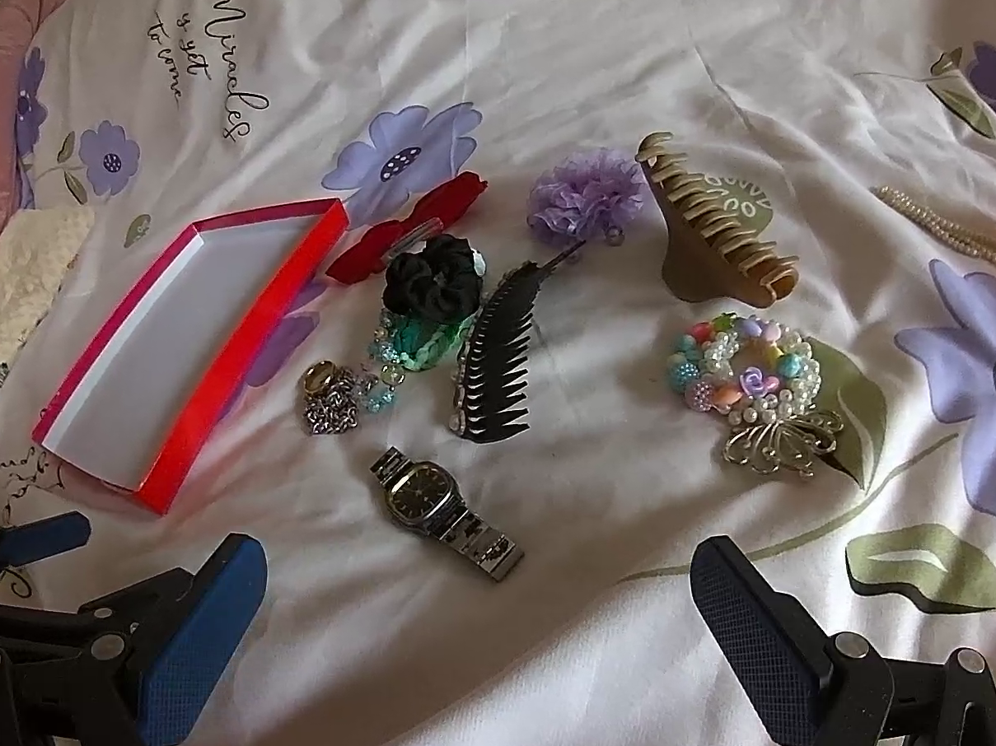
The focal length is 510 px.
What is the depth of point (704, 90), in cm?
36.1
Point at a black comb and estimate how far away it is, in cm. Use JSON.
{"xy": [490, 411], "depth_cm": 22.3}
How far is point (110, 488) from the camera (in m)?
0.267
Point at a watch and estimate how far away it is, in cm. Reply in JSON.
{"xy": [422, 493], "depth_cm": 21.3}
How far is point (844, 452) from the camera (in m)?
0.152
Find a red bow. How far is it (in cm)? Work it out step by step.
Pixel: (449, 199)
Opposite edges: (330, 277), (484, 181)
Apparent size = sqrt((484 - 330)^2 + (277 - 181)^2) = 181 px
Actual size: about 13.0 cm
Depth = focal length * actual size / apparent size = 510 * 13.0 / 181 = 36.6 cm
